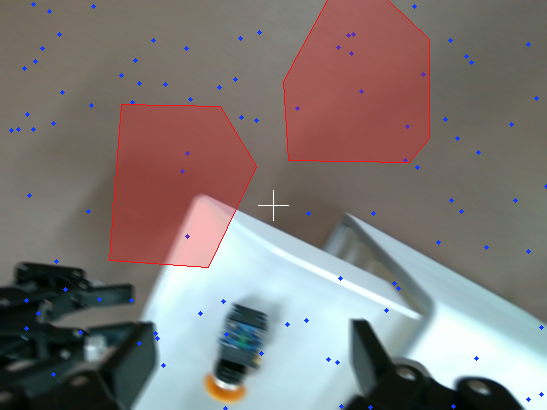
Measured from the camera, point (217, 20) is 43.9 cm away.
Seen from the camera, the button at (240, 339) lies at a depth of 28.2 cm.
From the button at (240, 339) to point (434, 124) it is 40.3 cm.
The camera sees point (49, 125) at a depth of 46.7 cm.
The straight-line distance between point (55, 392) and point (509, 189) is 59.9 cm.
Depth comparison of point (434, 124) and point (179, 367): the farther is point (434, 124).
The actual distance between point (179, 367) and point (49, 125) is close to 38.5 cm.
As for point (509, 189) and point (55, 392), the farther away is point (509, 189).
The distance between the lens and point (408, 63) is 45.9 cm.
